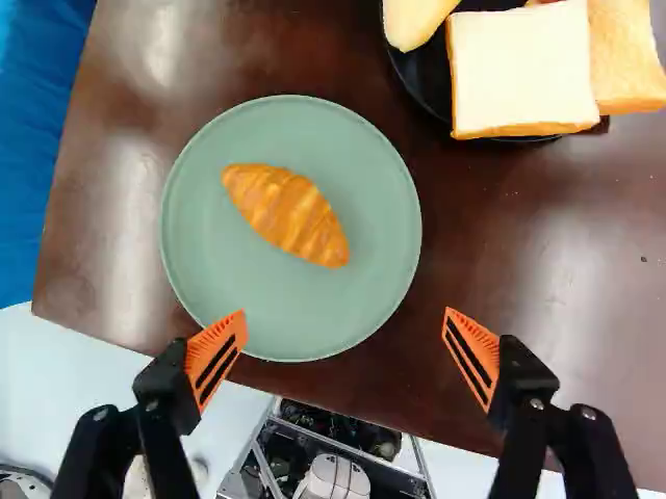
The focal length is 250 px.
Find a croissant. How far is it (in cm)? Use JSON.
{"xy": [278, 202], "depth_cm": 21.1}
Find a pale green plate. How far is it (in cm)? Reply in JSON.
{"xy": [308, 312], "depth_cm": 25.3}
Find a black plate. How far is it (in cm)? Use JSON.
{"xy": [421, 68], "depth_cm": 23.6}
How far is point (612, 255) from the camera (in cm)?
24.2
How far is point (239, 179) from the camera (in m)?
0.222
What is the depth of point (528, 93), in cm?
19.9
